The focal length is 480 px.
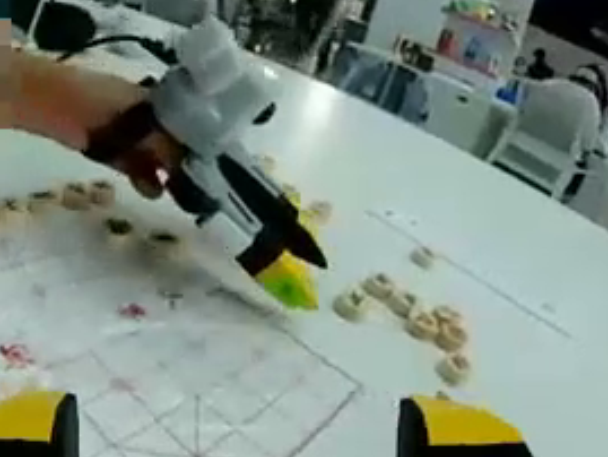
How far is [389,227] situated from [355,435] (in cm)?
32.3

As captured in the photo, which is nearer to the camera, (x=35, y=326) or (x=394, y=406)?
(x=35, y=326)

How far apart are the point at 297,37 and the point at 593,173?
10.603 feet

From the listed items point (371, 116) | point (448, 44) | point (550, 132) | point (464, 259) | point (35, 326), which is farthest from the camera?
point (448, 44)

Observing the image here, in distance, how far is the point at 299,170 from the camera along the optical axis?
0.630 m

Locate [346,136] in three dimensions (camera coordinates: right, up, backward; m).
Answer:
(0.080, 0.166, -0.861)

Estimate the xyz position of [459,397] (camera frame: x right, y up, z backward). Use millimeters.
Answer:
(119, -127, -332)

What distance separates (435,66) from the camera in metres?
3.793

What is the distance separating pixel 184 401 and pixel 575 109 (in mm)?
2628

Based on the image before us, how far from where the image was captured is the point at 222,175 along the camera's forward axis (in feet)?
1.079

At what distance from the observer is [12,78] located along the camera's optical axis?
0.920ft

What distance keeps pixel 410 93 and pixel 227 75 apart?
3.549 m

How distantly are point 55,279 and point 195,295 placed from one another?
0.333ft

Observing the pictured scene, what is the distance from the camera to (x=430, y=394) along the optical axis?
1.070 feet

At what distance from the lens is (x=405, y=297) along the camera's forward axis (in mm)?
417

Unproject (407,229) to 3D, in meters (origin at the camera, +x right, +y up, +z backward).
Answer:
(0.127, -0.003, -0.576)

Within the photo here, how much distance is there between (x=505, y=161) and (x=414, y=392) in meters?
2.623

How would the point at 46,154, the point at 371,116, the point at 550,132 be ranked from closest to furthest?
the point at 46,154 → the point at 371,116 → the point at 550,132

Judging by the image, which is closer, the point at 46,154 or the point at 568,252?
the point at 46,154

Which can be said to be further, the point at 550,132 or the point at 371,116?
the point at 550,132

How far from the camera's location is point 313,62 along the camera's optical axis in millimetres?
4590

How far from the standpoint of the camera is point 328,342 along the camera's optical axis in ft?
1.130

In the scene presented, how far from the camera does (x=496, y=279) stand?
20.85 inches
